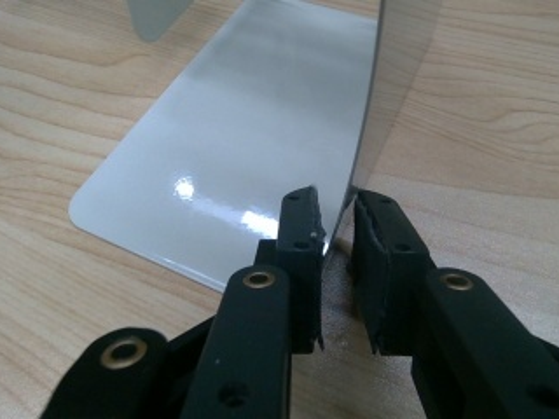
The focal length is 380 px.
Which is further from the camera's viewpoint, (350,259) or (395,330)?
(350,259)

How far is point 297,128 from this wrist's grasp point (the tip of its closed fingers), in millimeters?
45

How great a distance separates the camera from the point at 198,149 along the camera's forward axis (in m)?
0.136

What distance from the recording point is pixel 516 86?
142mm

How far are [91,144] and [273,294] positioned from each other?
10.8 cm

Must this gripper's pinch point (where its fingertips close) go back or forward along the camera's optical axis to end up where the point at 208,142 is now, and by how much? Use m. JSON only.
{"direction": "forward", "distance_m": 0.026}

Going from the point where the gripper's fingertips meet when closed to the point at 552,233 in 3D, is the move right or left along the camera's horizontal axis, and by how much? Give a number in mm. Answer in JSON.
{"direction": "right", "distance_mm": 67}

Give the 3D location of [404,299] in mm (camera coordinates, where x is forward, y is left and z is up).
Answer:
(71, -24, -17)

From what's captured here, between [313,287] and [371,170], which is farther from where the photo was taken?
[371,170]

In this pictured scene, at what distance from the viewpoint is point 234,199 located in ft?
0.406

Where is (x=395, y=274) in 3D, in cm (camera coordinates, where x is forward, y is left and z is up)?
(6.9, -2.2, -1.2)

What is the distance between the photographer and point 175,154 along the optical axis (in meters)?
0.135

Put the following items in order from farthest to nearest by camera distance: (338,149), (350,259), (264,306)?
(338,149)
(350,259)
(264,306)

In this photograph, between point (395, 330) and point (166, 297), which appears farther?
point (166, 297)

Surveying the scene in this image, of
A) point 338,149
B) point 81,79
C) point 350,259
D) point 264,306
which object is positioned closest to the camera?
point 264,306

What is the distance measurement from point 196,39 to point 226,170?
7.5cm

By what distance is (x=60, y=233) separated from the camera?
0.403 feet

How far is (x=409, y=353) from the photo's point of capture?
75 mm

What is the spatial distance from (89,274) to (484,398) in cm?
10.7

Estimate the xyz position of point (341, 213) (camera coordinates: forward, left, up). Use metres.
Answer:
(0.104, -0.017, -0.001)

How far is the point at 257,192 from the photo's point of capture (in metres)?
0.125

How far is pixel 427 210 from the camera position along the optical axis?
0.117m

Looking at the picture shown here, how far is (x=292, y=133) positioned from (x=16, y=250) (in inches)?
3.74

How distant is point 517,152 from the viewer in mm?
126

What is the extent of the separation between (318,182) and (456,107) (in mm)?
63

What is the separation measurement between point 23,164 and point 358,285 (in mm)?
123

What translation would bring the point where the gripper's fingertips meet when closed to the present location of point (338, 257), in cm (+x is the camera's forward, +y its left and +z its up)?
(-0.5, 0.0, -0.7)
